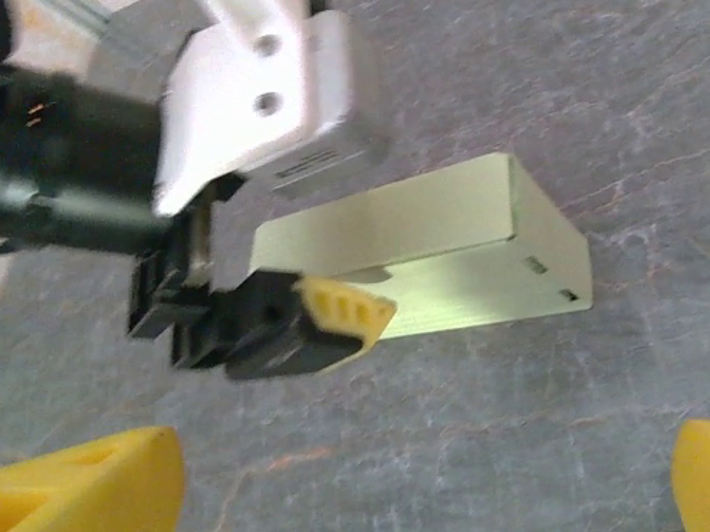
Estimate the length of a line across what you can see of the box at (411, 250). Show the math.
Actual size ≈ 14.4 cm
Opposite edges: (290, 268), (574, 226)
Apparent size = sqrt((574 - 290)^2 + (268 - 226)^2) = 287 px
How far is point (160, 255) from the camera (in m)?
0.19
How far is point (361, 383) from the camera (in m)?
0.36
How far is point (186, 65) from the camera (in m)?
0.18
